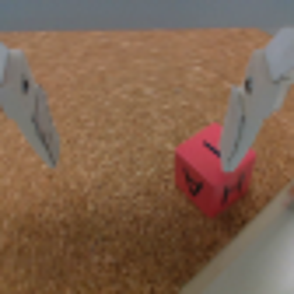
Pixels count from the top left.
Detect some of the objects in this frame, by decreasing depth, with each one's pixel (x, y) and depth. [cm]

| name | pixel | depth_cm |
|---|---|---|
| white tray | [260, 260] | 27.3 |
| red letter cube | [201, 176] | 20.5 |

